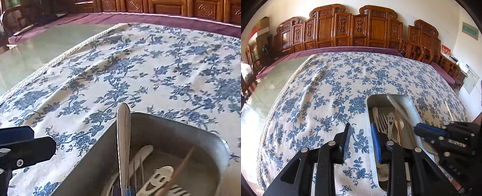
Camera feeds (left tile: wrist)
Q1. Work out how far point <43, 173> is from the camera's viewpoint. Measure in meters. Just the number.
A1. 0.254

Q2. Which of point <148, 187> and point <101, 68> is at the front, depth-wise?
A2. point <148, 187>

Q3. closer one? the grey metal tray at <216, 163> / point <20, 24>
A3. grey metal tray at <216, 163>

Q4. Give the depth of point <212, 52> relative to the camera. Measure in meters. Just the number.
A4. 0.476

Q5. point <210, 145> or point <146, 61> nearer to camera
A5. point <210, 145>

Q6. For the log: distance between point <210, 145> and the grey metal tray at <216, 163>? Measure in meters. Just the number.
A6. 0.021

